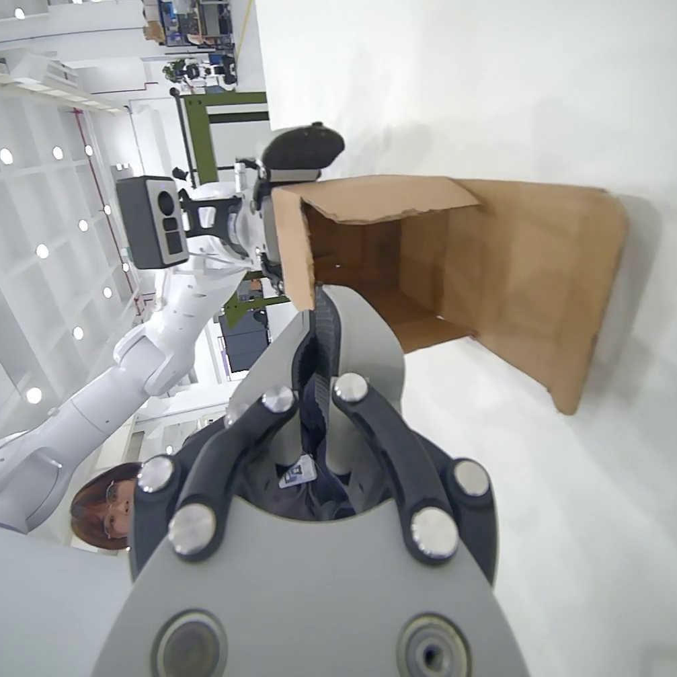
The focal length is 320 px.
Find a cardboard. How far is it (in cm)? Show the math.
Pixel: (514, 266)
Edges: (275, 215), (605, 307)
Apparent span = sqrt((605 - 275)^2 + (307 - 215)^2) = 343 px
True span: about 15.3 cm
Depth = focal length * true span / apparent span = 320 * 15.3 / 343 = 14.3 cm
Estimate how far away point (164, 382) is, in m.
0.523
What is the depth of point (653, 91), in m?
0.073
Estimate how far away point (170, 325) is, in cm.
47.4
